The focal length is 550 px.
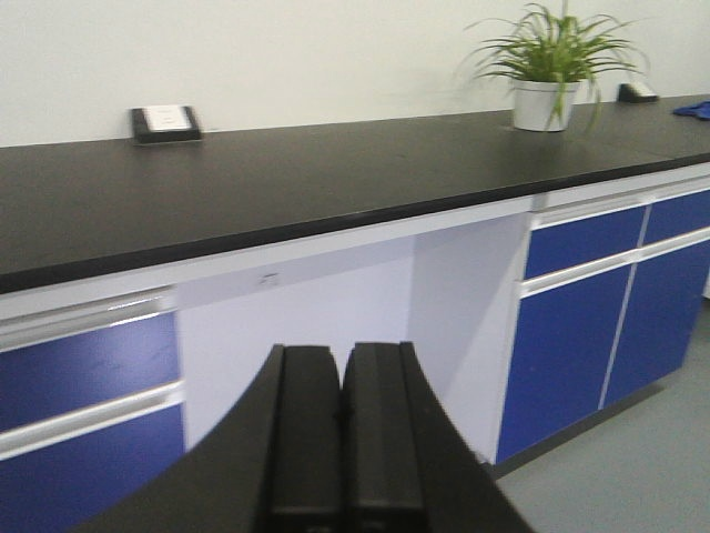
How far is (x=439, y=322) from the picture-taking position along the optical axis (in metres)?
1.329

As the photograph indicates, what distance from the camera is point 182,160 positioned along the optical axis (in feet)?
3.560

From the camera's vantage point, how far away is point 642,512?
3.911 feet

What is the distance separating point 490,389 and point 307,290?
18.12 inches

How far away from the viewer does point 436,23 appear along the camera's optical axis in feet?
5.260

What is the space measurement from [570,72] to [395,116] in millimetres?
491

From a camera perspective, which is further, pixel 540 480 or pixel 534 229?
pixel 540 480

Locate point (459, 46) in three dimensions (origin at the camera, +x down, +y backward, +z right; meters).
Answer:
(-0.596, -1.677, 0.358)

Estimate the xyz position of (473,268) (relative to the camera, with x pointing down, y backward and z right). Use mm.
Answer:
(57, -1197, 286)

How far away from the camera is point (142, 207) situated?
0.803 meters

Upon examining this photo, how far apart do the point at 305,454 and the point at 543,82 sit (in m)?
1.481

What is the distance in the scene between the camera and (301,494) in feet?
0.259

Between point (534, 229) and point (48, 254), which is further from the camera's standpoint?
point (534, 229)

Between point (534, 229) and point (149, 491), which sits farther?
point (534, 229)

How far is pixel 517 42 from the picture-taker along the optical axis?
1474mm

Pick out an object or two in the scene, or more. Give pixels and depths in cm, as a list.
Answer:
- potted plant [551, 66]: 139.5 cm

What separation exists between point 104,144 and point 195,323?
44.0cm

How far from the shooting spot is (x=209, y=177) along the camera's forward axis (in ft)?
3.174
